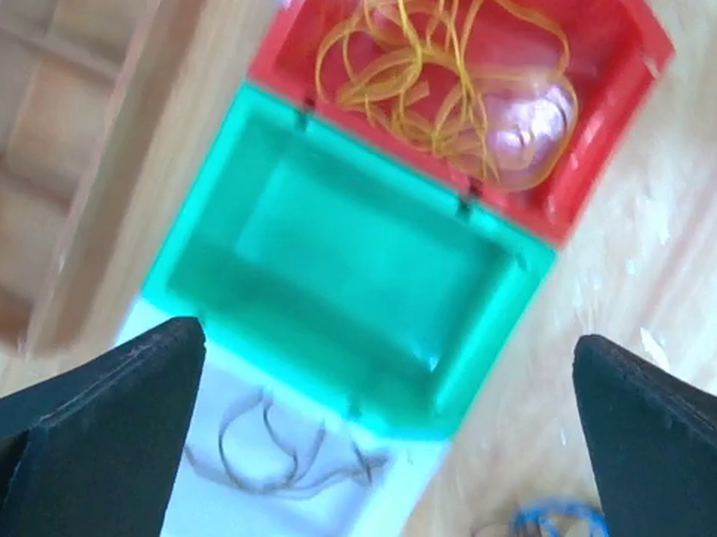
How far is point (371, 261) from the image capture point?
38.9cm

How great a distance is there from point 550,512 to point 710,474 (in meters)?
0.337

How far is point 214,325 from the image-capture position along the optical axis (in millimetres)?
328

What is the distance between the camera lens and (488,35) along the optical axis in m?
0.362

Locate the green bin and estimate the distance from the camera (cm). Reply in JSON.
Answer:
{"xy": [342, 235], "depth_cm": 39.1}

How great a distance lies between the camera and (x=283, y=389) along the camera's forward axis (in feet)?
1.073

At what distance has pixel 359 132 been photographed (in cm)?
30.6

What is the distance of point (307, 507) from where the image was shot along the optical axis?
1.354 ft

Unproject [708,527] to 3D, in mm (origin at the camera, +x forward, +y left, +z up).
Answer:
(82, -46, -34)

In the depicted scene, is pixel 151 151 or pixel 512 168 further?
pixel 151 151

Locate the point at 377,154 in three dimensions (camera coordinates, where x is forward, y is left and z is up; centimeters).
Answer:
(30.6, -0.9, 5.4)

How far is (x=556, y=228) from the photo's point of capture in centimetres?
32.9

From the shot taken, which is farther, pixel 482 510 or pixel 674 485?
pixel 482 510

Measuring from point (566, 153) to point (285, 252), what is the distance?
174 millimetres

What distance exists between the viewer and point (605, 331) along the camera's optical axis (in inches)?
14.69

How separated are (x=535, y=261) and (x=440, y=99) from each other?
0.359 ft

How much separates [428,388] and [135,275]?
200mm

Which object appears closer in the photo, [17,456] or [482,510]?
[17,456]
